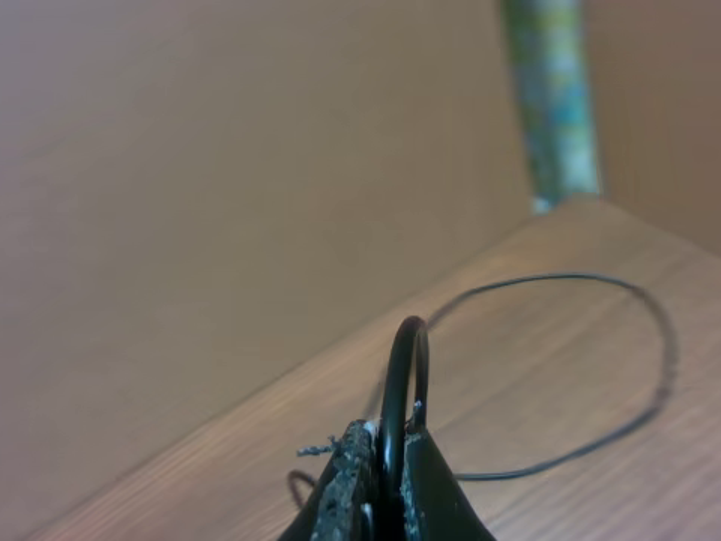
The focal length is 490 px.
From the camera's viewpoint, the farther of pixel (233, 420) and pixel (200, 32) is pixel (233, 420).
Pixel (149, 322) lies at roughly 476 mm from the camera.
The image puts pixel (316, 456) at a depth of 468 mm.
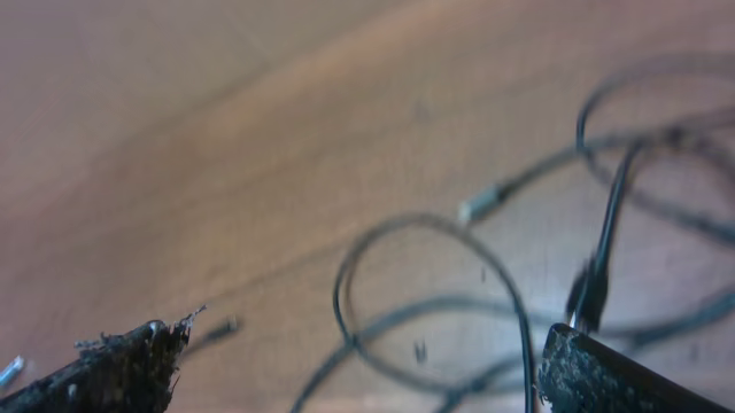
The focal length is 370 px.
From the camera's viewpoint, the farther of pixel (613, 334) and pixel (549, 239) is pixel (549, 239).
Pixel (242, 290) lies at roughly 325 mm from the camera.
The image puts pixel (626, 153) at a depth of 226 mm.
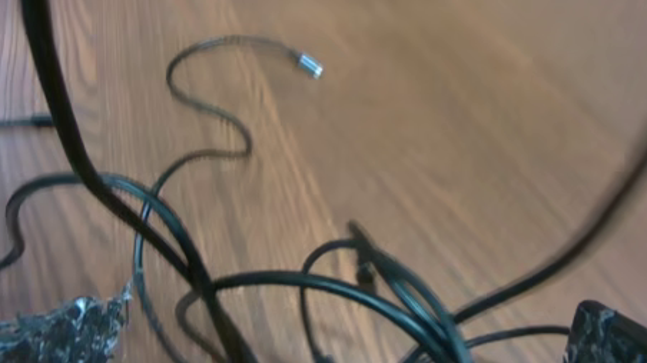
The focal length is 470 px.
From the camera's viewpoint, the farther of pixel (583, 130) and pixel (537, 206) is pixel (583, 130).
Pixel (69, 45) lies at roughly 485 mm from the camera.
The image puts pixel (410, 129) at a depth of 476 mm.
